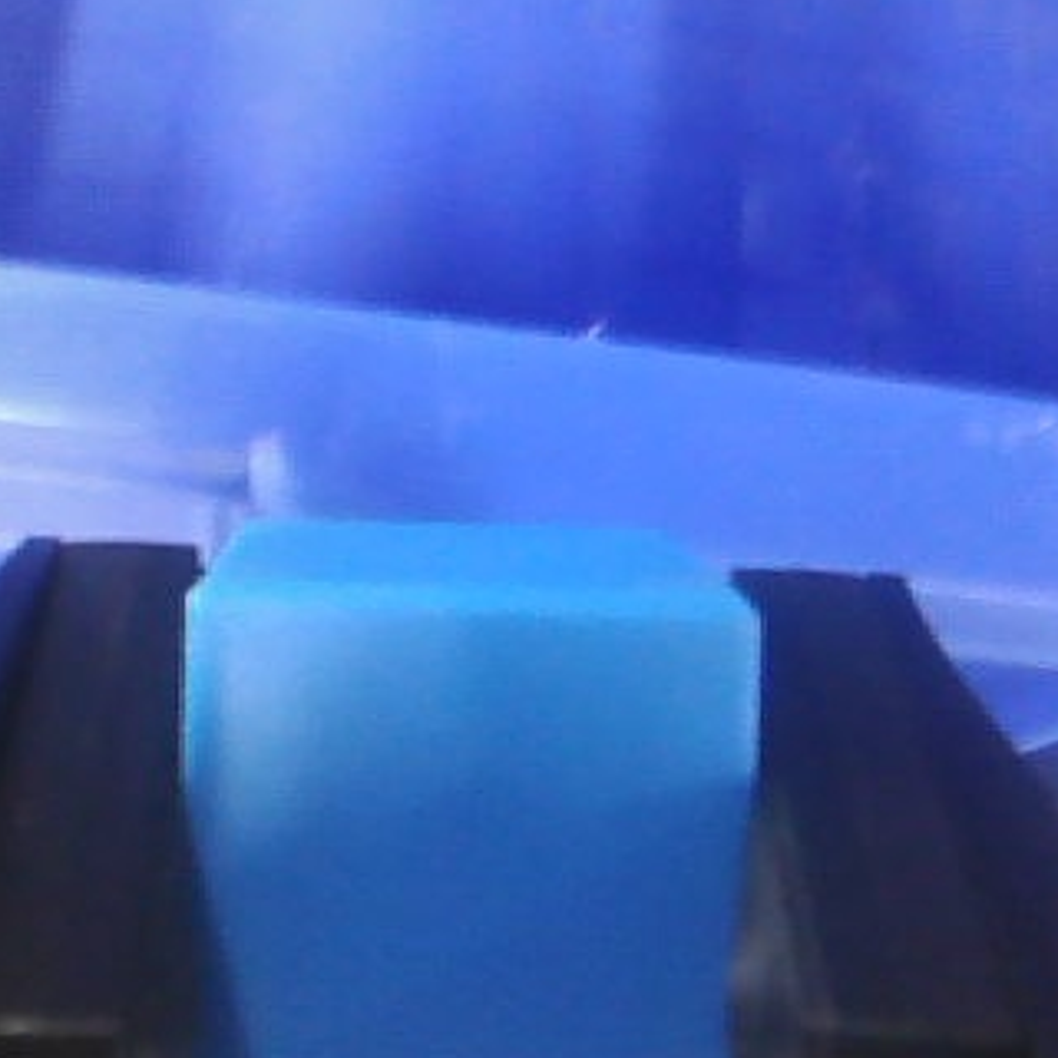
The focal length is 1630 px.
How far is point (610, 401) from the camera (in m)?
0.163
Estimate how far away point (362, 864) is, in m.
0.093
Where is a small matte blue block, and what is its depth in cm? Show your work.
Location: (474, 742)
Endpoints: (198, 848), (740, 853)
Size in the image = sqrt((740 - 198)^2 + (853 - 848)^2) = 542 px
Actual size: about 3.1 cm
Distance from the camera = focal length * actual size / size in the image = 1630 * 3.1 / 542 = 9.3 cm
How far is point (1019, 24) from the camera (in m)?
0.404
